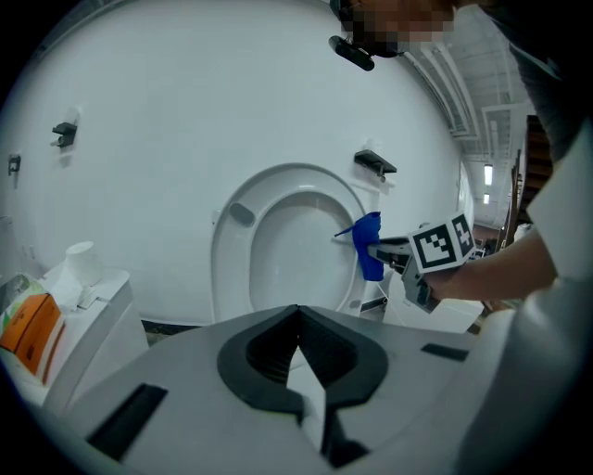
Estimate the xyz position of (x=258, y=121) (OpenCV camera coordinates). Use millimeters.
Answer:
(-153, -483, 474)

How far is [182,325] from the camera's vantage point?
1.750ft

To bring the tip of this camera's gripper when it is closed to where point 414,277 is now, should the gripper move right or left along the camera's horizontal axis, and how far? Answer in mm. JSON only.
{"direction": "right", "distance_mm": 182}

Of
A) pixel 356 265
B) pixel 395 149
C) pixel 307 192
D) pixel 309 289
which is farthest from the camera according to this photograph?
pixel 395 149

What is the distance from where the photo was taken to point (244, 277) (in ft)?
0.708

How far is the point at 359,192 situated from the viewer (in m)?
0.717

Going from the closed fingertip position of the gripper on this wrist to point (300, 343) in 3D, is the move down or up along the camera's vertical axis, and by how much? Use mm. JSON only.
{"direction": "down", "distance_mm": 32}

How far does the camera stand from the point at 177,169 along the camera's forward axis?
16.33 inches

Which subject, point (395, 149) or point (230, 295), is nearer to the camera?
point (230, 295)

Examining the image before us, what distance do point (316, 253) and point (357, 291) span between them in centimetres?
17.4

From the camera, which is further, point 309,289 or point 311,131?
point 311,131

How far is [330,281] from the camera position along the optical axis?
0.997 feet

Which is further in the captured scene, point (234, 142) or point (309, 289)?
point (234, 142)

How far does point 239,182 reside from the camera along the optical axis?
514 millimetres

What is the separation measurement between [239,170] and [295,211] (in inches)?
15.97

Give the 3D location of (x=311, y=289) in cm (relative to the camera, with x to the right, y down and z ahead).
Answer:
(3.4, 11.1, 28.6)

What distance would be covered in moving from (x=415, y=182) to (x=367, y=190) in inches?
23.38

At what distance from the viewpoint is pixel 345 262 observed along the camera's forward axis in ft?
1.028

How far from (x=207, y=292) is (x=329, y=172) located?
0.679 m

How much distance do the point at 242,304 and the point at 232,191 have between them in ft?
1.476

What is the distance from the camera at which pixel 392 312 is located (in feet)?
2.629

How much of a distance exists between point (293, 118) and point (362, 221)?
0.570 m

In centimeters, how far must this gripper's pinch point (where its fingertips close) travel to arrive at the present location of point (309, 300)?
19.6

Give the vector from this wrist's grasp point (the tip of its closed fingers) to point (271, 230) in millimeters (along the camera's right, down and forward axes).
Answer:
(-49, -66, 120)

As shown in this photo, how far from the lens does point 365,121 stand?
0.631 m

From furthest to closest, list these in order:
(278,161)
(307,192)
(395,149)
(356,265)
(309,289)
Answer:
(395,149)
(278,161)
(356,265)
(309,289)
(307,192)

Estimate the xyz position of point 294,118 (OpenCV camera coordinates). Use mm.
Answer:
(-7, -537, 514)
